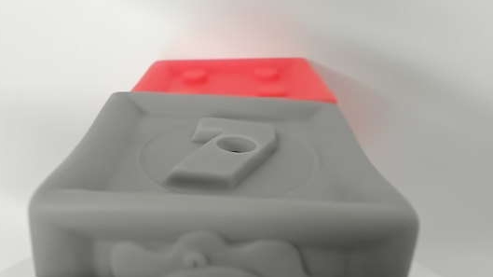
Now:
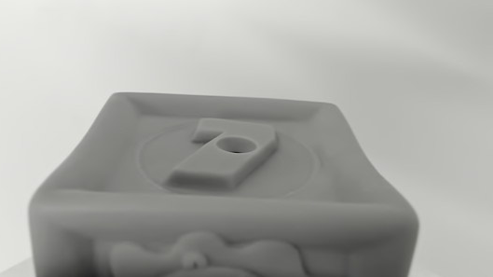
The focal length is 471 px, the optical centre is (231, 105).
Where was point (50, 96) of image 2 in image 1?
out of view
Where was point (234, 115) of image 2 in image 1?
moved
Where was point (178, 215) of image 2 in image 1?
moved
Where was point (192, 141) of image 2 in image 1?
moved
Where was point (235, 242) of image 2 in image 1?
moved
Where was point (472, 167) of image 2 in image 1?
out of view
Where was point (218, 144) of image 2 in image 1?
moved
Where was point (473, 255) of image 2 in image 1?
out of view
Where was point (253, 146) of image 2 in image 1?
moved
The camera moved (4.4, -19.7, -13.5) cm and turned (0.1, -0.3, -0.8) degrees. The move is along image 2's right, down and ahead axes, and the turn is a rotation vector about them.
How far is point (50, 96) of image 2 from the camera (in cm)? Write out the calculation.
Same point in image 1: out of view, so can't triangulate
Depth by eye ≈ 24.5 cm
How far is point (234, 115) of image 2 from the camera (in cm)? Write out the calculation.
Same point in image 1: it moved, so can't triangulate
Depth by eye ≈ 11.2 cm
